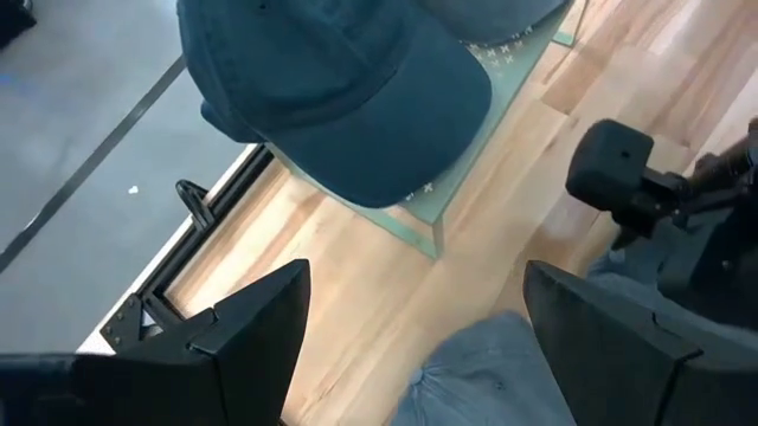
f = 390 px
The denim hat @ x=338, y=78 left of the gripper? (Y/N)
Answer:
Y
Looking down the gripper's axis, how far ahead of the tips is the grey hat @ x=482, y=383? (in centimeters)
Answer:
15.6 centimeters
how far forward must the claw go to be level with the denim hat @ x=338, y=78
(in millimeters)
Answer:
165 millimeters
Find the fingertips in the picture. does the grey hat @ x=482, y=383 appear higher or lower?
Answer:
lower
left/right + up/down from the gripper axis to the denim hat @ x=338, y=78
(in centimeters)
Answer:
left by 3.9 centimeters, up by 5.4 centimeters
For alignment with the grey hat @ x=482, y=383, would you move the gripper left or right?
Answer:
right
